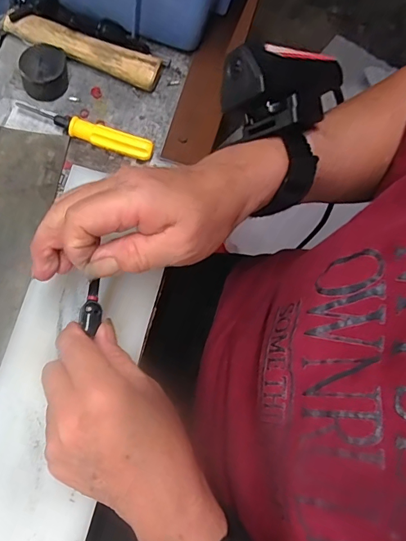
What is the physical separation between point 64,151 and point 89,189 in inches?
5.26

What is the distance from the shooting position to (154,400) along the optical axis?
21.2 centimetres

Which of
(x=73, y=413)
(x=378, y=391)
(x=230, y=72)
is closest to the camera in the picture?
(x=73, y=413)

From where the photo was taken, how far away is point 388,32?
1.547 meters

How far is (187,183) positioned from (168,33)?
21.8 cm

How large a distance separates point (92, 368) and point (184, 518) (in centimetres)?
8.8

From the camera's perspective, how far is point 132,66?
0.375 meters

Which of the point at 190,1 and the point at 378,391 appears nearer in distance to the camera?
the point at 378,391

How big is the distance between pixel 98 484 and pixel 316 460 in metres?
0.115

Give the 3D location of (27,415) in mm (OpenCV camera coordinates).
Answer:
(-122, 102, 259)

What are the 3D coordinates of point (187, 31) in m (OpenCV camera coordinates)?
(-0.022, -0.190, 0.390)

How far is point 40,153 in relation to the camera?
0.343 m

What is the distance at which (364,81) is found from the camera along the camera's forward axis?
100.0 cm

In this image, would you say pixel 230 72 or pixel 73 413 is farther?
pixel 230 72

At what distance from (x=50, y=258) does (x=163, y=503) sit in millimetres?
150

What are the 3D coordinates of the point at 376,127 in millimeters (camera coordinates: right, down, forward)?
(102, -84, 317)

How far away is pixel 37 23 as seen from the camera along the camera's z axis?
36.8cm

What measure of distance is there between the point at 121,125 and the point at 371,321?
0.255 m

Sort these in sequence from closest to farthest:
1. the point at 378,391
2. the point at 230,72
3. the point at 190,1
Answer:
1. the point at 378,391
2. the point at 230,72
3. the point at 190,1

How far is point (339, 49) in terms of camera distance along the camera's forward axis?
1.048 meters

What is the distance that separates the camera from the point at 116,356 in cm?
23.2

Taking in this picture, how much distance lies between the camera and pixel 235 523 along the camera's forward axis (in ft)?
0.679
